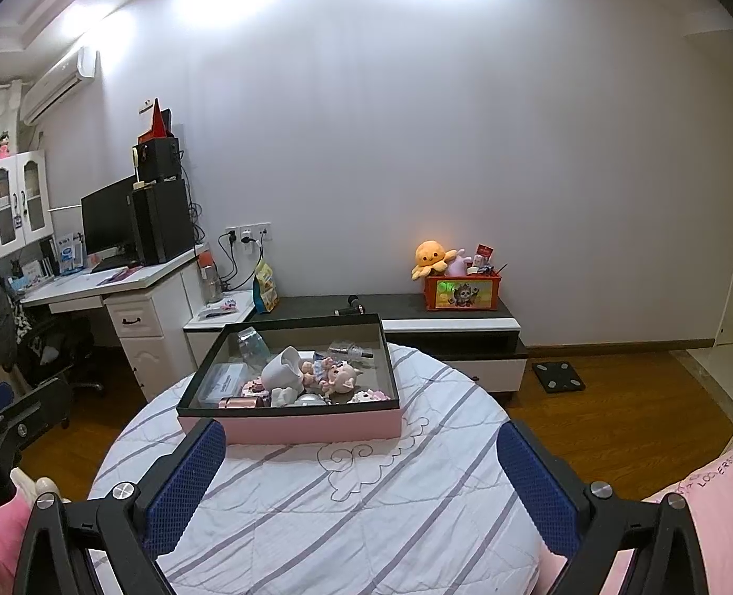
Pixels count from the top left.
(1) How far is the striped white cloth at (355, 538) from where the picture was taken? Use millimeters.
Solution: 240 millimeters.
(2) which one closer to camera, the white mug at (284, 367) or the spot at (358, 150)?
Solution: The white mug at (284, 367).
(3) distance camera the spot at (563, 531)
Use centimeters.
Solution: 5.5 centimeters.
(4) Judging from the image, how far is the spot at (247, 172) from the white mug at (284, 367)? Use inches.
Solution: 51.9 inches.
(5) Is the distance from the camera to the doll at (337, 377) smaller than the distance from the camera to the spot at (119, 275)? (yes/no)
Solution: Yes.
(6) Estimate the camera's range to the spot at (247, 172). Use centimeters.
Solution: 141.5 centimeters.
